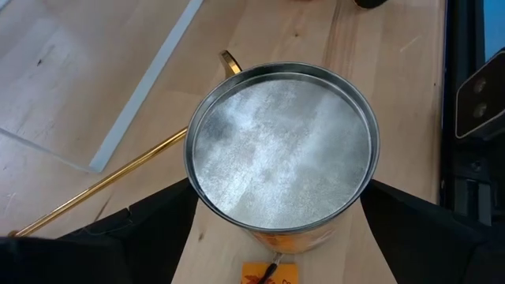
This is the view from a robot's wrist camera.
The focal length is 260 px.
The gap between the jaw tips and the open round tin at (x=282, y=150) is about 0.021 meters.
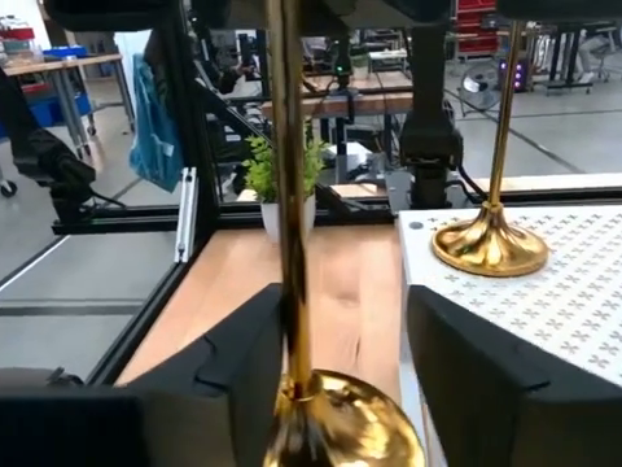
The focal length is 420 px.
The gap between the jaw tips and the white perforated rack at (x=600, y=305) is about 0.157 meters.
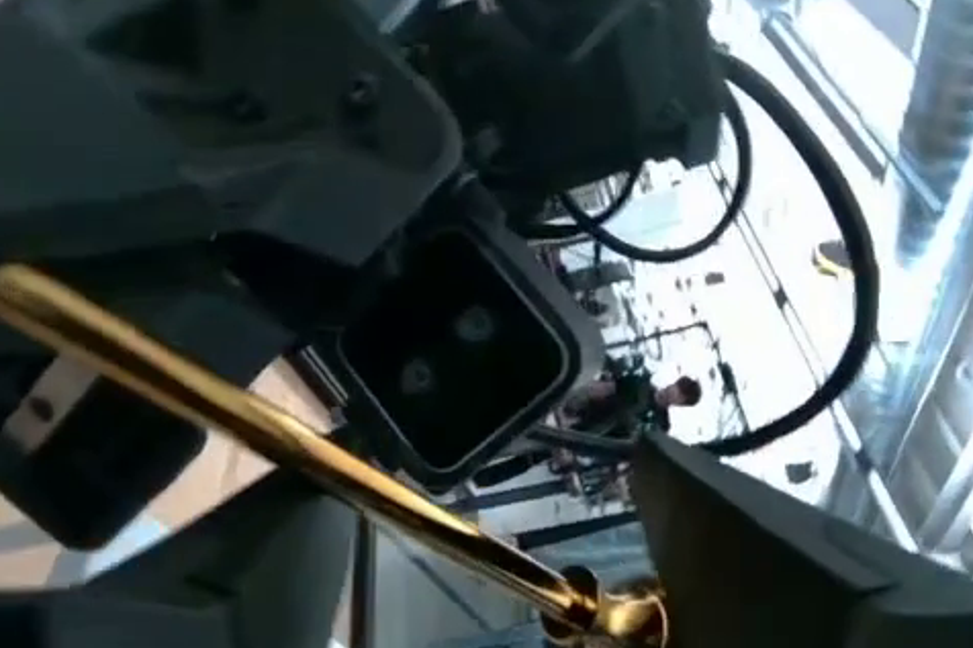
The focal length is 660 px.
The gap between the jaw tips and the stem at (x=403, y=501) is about 0.024 meters.
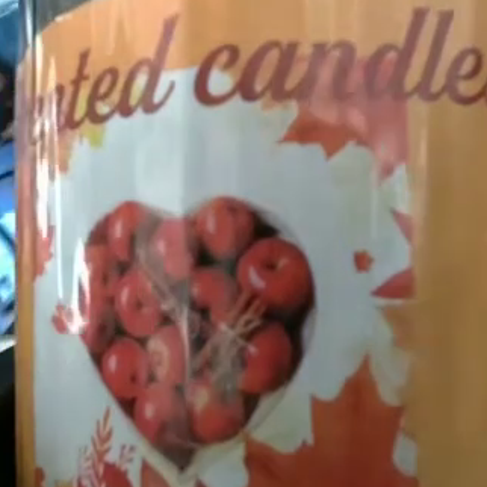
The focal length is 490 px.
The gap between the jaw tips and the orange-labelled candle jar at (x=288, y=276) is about 0.063 meters.
